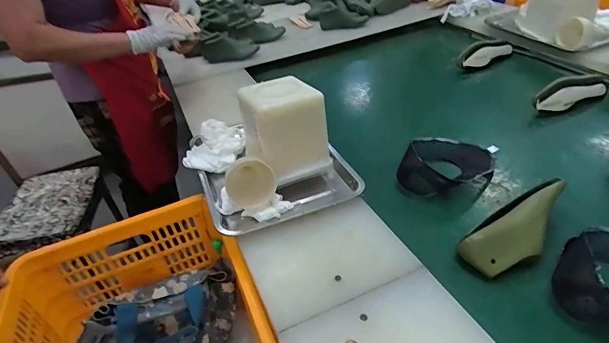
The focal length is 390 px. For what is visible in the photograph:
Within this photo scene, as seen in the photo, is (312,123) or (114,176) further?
(114,176)

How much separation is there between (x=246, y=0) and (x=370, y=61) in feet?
3.076

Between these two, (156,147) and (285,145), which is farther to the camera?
(156,147)

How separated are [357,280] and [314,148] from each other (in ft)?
0.916

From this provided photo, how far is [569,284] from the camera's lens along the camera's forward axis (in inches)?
21.82

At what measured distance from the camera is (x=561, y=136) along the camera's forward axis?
36.43 inches

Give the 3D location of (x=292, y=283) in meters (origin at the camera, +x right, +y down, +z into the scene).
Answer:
(-0.019, 0.171, 0.598)

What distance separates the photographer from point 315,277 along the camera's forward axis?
60.2 cm

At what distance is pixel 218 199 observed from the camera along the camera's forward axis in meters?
0.752

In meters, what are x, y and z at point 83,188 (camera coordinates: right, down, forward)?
(-0.759, 0.058, 1.342)

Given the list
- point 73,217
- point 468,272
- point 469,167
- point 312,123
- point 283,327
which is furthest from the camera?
point 73,217

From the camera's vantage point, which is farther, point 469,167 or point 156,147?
point 156,147

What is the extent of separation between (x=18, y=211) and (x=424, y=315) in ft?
4.204

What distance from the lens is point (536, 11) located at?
1.240m

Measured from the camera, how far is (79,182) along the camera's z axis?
53.76 inches

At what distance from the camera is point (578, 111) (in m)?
0.991

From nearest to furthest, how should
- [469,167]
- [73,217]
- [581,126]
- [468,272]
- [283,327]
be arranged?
[283,327] → [468,272] → [469,167] → [581,126] → [73,217]

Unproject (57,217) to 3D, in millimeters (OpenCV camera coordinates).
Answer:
(-756, 141, 1194)

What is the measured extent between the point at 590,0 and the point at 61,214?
5.633 ft

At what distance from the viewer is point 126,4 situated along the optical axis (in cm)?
117.5

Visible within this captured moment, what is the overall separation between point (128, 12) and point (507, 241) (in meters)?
1.156

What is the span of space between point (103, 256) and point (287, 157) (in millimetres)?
461

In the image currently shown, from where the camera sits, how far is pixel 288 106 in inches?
27.83
